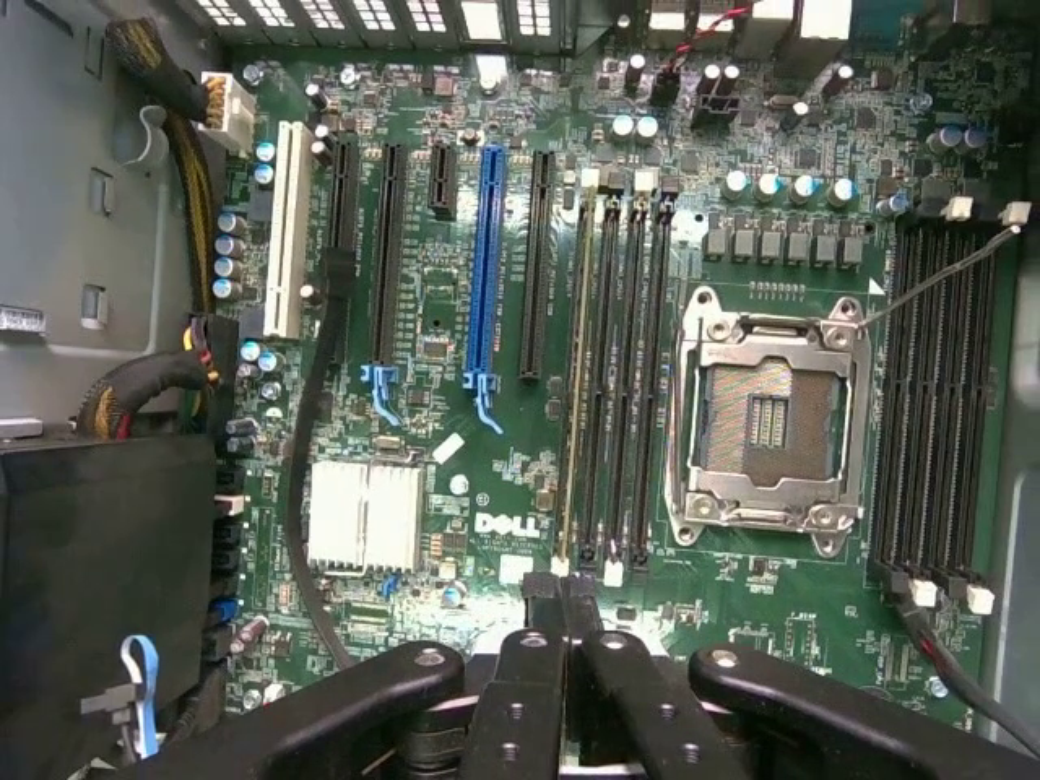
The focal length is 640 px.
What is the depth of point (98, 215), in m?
0.21
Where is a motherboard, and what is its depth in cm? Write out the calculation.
Pixel: (611, 372)
Endpoints: (241, 362), (1004, 379)
Apparent span = √((1004 − 241)² + (379 − 362)²) = 763 px
Physical span ≈ 30.9 cm
Distance from the camera = focal length × physical span / apparent span = 640 × 30.9 / 763 = 25.9 cm
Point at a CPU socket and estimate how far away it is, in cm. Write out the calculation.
Pixel: (771, 390)
Endpoints: (760, 528), (776, 316)
Apparent span = √((776 − 760)² + (528 − 316)²) = 213 px
Physical span ≈ 8.4 cm
Distance from the camera = focal length × physical span / apparent span = 640 × 8.4 / 213 = 25.2 cm
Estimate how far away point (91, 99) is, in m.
0.21
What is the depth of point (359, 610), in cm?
26.8
